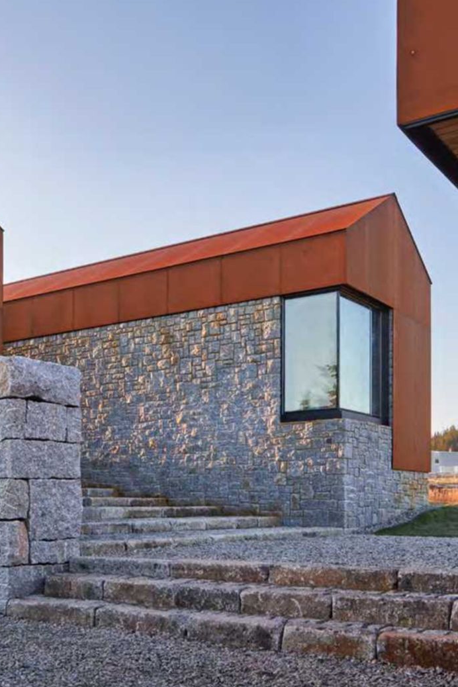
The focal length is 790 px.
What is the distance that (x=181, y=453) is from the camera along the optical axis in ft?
42.1

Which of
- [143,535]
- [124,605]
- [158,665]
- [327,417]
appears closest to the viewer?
[158,665]

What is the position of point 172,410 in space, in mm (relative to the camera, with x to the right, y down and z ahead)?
(-935, 1110, 13050)

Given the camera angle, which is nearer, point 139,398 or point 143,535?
point 143,535

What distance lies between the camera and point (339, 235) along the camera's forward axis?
11.6m

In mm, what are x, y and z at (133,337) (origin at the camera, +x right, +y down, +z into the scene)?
(-1670, -109, 13798)

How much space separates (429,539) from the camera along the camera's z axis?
8.78 meters

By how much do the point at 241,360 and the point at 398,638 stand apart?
8.19m

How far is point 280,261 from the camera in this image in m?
12.1

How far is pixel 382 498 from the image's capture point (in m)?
12.4

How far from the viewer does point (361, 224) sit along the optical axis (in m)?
12.1

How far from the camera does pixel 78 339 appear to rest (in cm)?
1457

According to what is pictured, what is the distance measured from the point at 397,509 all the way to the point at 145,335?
5125 millimetres

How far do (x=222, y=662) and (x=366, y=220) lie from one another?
8.85m

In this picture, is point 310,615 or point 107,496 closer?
point 310,615

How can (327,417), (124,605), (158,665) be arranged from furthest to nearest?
(327,417) > (124,605) > (158,665)

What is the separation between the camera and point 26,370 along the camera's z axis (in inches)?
251

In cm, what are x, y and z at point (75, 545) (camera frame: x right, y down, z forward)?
(-130, 171, 667)

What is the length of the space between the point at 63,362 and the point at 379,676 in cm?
1142

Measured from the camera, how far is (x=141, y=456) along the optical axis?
13.3 meters

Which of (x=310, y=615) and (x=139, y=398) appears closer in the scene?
(x=310, y=615)

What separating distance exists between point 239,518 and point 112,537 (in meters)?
3.16

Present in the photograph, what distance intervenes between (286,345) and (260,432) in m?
1.39
